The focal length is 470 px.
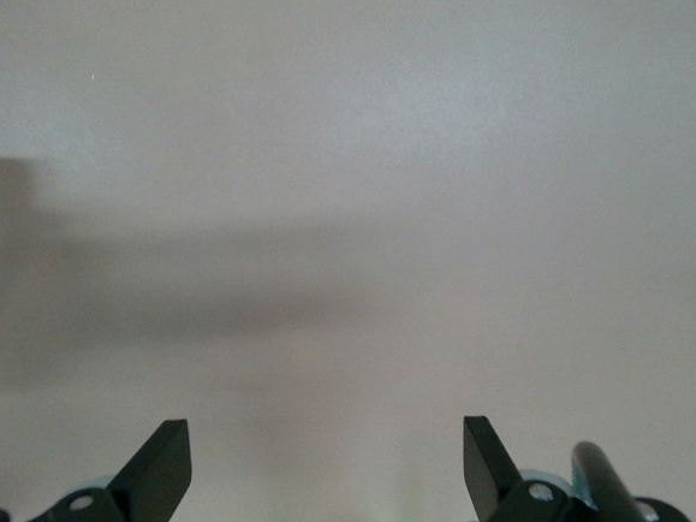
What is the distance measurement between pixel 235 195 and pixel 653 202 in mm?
514

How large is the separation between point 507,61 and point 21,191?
0.610 metres

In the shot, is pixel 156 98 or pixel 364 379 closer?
pixel 156 98

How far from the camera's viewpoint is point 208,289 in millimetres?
598

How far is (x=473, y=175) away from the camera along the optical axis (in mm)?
559

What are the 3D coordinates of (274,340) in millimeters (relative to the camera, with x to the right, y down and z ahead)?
(-95, 104, 610)

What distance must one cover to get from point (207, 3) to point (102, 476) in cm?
63.9

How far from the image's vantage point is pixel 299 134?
555 millimetres

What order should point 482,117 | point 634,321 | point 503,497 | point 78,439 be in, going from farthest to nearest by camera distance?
point 78,439
point 634,321
point 482,117
point 503,497

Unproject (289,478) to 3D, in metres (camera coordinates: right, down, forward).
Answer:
(-0.082, 0.303, 0.652)

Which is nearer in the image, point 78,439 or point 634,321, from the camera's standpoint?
point 634,321

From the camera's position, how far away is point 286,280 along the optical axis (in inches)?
23.33

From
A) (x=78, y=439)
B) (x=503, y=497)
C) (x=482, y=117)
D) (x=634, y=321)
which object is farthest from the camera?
(x=78, y=439)

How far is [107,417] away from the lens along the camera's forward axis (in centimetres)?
64.0

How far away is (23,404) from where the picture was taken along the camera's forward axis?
2.096 feet

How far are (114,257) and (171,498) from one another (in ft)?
1.723

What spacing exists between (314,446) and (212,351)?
191 mm

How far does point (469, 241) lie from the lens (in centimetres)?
57.5

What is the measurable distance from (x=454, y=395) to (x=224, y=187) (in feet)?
1.317

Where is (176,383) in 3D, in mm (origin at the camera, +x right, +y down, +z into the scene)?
(-230, 163, 627)

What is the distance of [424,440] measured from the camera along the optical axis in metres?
0.633

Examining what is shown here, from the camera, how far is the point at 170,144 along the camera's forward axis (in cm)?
56.2

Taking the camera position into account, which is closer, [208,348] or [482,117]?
[482,117]
